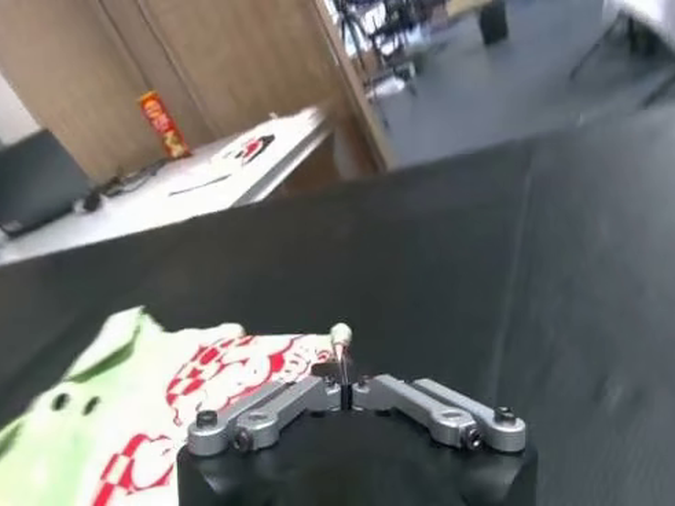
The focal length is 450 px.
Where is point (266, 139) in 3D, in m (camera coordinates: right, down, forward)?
(-0.152, -0.239, 0.955)

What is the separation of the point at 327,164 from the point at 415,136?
7.300 ft

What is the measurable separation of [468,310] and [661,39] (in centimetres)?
312.4

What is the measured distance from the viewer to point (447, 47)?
5.41m

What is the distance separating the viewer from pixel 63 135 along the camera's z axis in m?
1.91

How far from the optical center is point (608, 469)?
175 millimetres

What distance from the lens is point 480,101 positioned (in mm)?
3287

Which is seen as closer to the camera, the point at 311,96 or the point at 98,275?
the point at 98,275

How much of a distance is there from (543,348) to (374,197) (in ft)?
0.92

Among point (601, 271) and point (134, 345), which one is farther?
point (134, 345)

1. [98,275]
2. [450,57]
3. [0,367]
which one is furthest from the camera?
[450,57]

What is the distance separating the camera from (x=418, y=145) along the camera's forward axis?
3092mm

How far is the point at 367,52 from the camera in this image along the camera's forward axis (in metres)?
5.39

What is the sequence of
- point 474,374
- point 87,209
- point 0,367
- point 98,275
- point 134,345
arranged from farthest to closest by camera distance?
1. point 87,209
2. point 98,275
3. point 0,367
4. point 134,345
5. point 474,374

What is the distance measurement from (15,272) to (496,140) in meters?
2.37

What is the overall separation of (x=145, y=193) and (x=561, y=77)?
2.83 m

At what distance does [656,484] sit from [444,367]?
0.10 metres

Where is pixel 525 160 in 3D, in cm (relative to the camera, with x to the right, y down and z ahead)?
(16.7, -8.2, 41.0)

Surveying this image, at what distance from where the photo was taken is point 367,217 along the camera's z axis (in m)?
0.45

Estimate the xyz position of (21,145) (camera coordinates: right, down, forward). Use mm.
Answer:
(-965, -329, 1334)

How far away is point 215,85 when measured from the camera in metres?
1.45

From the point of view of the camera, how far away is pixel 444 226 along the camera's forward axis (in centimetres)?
37.5

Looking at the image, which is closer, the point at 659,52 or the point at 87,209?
the point at 87,209
